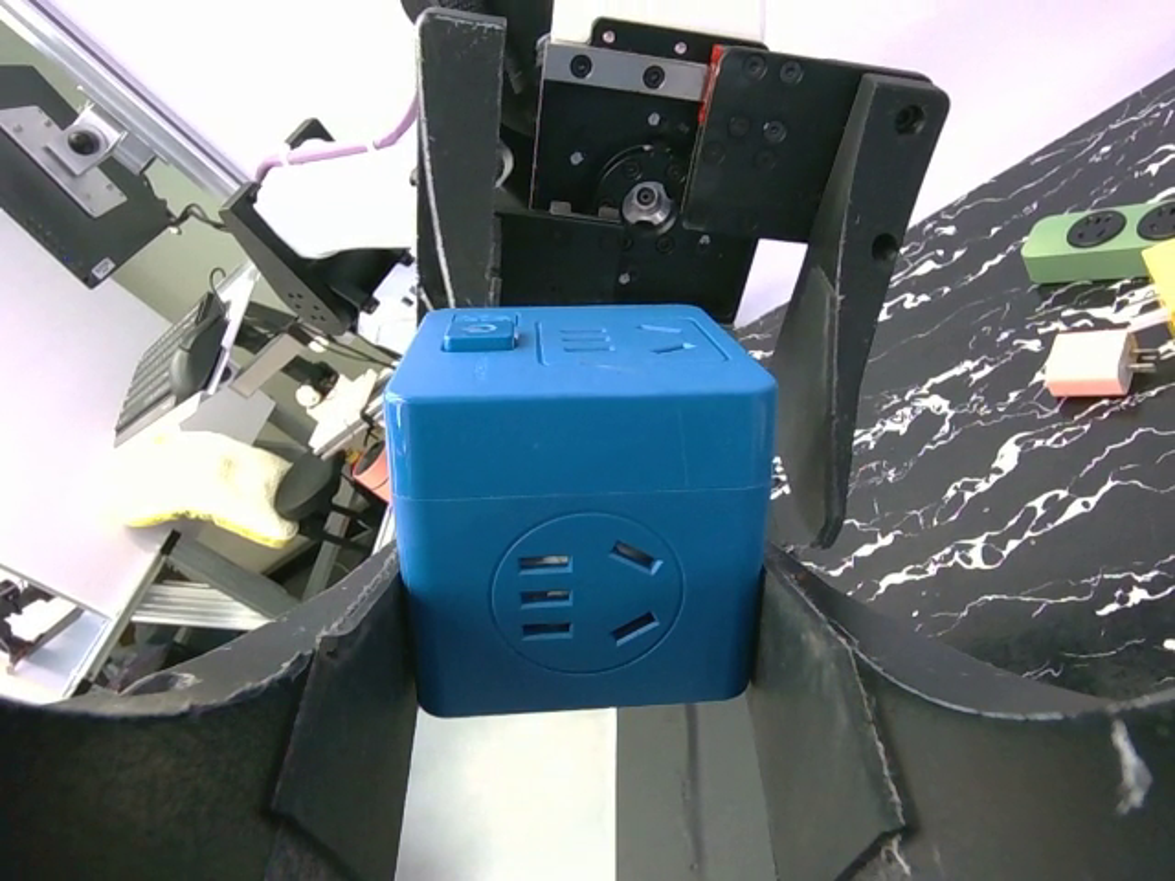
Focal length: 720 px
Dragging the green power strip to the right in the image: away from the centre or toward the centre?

away from the centre

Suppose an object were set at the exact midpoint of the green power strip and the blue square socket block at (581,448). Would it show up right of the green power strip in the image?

no

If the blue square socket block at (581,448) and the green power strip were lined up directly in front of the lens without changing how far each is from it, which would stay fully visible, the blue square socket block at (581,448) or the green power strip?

the blue square socket block

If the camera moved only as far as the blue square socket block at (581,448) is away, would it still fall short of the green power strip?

yes

